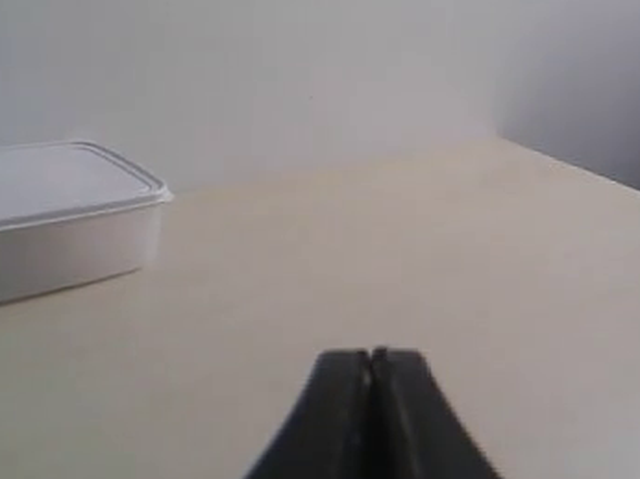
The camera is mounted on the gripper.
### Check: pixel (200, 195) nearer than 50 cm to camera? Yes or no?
no

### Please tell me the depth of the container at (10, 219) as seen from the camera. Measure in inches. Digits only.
23.6

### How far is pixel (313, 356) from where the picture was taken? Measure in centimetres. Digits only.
60.6

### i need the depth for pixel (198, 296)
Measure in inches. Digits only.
26.1

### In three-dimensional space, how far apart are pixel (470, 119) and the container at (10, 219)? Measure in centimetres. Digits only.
64.0

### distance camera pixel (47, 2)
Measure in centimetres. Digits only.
68.4

